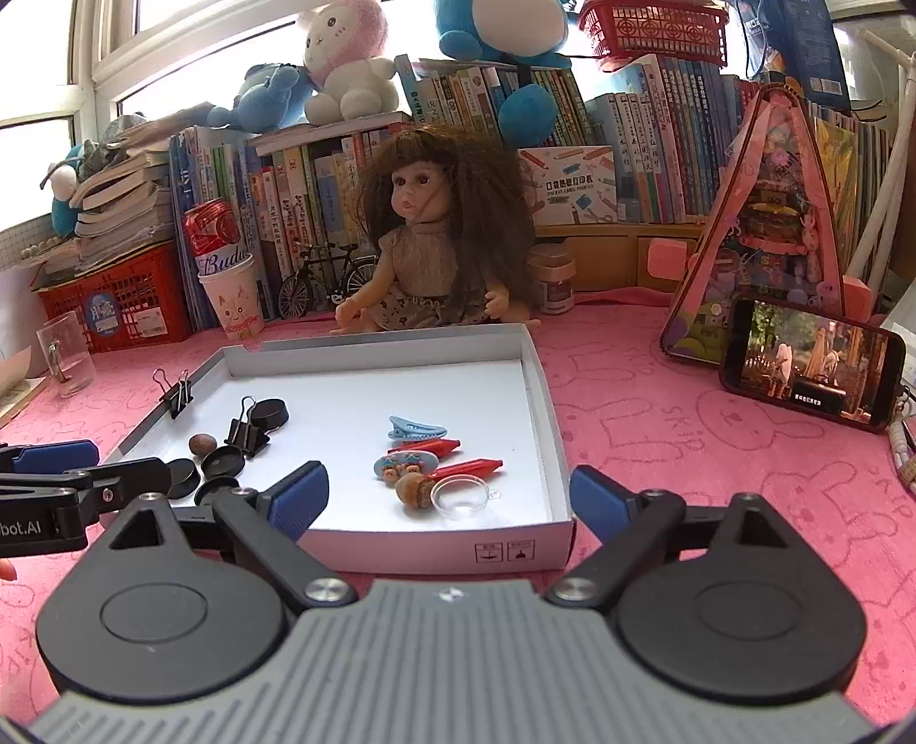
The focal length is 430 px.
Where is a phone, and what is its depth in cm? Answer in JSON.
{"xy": [784, 373], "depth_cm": 26.2}
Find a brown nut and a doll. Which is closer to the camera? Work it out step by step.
Brown nut: pixel (415, 489), depth ≈ 22.4 cm
Doll: pixel (443, 210), depth ≈ 40.5 cm
Comparison: 22.4 < 40.5
Closer to the camera: brown nut
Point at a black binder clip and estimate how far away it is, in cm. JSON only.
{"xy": [249, 438], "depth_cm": 28.1}
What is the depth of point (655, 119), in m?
0.427
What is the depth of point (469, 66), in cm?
46.6
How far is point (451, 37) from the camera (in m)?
0.421
